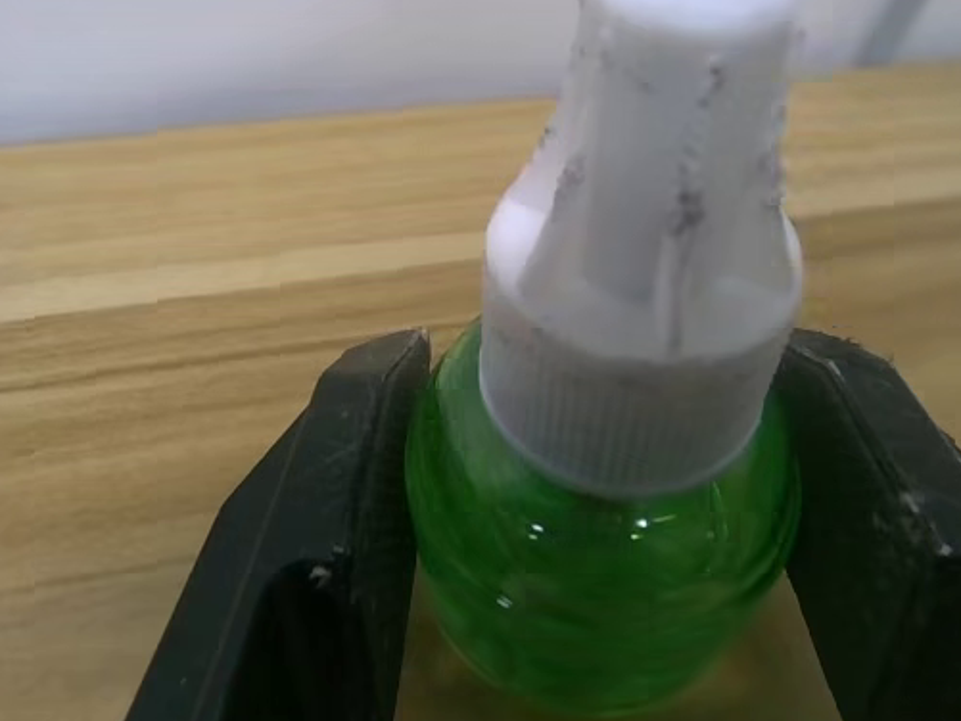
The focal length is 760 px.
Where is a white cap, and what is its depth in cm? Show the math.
Position in the image: (643, 279)
Edges: (495, 210), (790, 225)
Size in the image = sqrt((790 - 495)^2 + (225 - 210)^2) = 295 px
True size ≈ 2.3 cm
Depth = focal length * true size / size in the image = 760 * 2.3 / 295 = 5.9 cm
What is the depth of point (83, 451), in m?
0.104
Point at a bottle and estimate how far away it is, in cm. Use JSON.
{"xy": [605, 480], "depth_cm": 6.3}
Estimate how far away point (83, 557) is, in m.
0.094
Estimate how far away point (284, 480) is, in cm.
6.4
